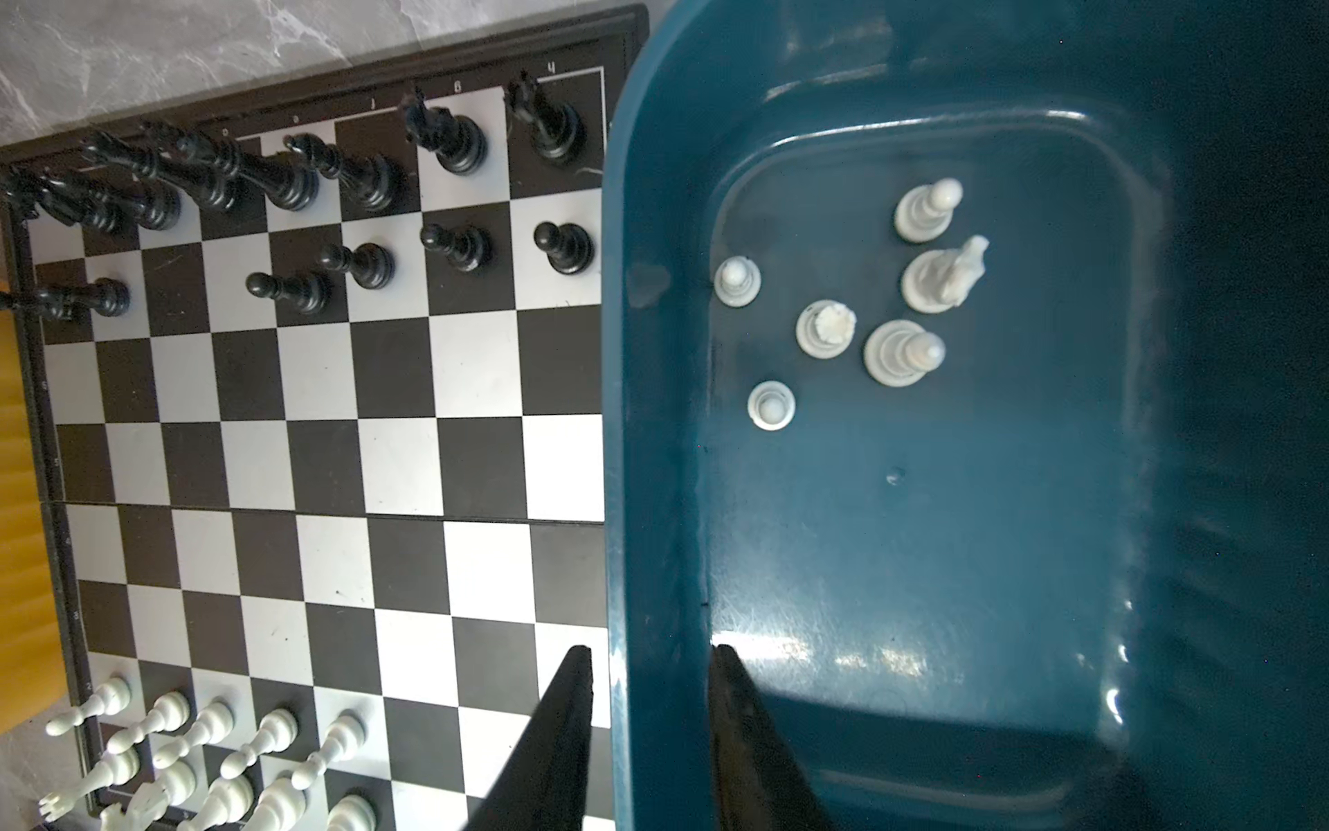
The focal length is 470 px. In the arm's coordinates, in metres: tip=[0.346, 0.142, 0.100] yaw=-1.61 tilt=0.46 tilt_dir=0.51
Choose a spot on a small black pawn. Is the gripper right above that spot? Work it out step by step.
Small black pawn: pixel (565, 240)
Where the gripper would land: (697, 534)
Error right in the image ≈ -0.038 m
Error up in the image ≈ 0.093 m
Image right, in the arm's axes = (cos(yaw), sin(yaw)) = (cos(-1.61), sin(-1.61)) = (-0.039, -0.999)
Image up, in the arm's axes = (-sin(yaw), cos(yaw)) = (0.999, -0.039)
Move = error right × image right + error up × image up = -0.038 × (-0.039, -0.999) + 0.093 × (0.999, -0.039) = (0.094, 0.034) m
New position = tip + move = (0.346, 0.142) + (0.094, 0.034) = (0.440, 0.176) m
Distance to move = √(0.094² + 0.034²) = 0.100 m
Lined up (within 0.02 m)? 0.100 ≥ 0.02, so no
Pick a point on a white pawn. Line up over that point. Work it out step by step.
White pawn: pixel (925, 212)
Where the gripper would land: (697, 534)
Error right in the image ≈ 0.069 m
Error up in the image ≈ 0.101 m
Image right, in the arm's axes = (cos(yaw), sin(yaw)) = (cos(-1.61), sin(-1.61)) = (-0.039, -0.999)
Image up, in the arm's axes = (-sin(yaw), cos(yaw)) = (0.999, -0.039)
Move = error right × image right + error up × image up = 0.069 × (-0.039, -0.999) + 0.101 × (0.999, -0.039) = (0.098, -0.073) m
New position = tip + move = (0.346, 0.142) + (0.098, -0.073) = (0.444, 0.069) m
Distance to move = √(0.098² + (-0.073)²) = 0.122 m
Lined up before moving (within 0.02 m)? 0.122 ≥ 0.02, so no
